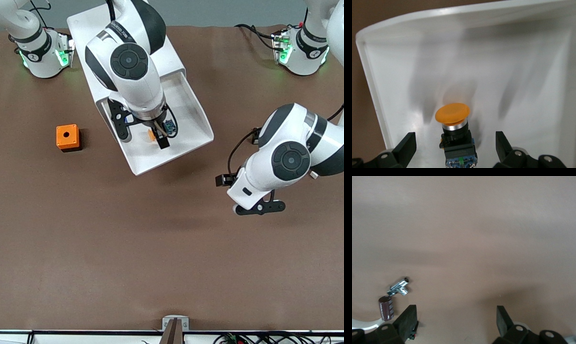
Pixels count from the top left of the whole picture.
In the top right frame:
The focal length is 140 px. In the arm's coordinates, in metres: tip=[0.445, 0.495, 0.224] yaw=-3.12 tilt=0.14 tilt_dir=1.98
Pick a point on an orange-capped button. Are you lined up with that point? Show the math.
Orange-capped button: pixel (453, 122)
Spot straight below the gripper: (456, 133)
Gap right in the image ≈ -0.001 m
Gap up in the image ≈ 0.029 m
Image right, in the arm's axes = (cos(yaw), sin(yaw)) = (cos(-3.12), sin(-3.12)) = (-1.000, -0.022)
Image up, in the arm's axes = (-sin(yaw), cos(yaw)) = (0.022, -1.000)
Move = gap right * image right + gap up * image up = -0.001 * (-1.000, -0.022) + 0.029 * (0.022, -1.000) = (0.002, -0.029) m
Target = tip + move = (0.445, 0.495) + (0.002, -0.029) = (0.447, 0.466) m
Distance to move = sqrt(0.002^2 + (-0.029)^2) = 0.029 m
Lined up (within 0.02 m)? 0.029 >= 0.02, so no
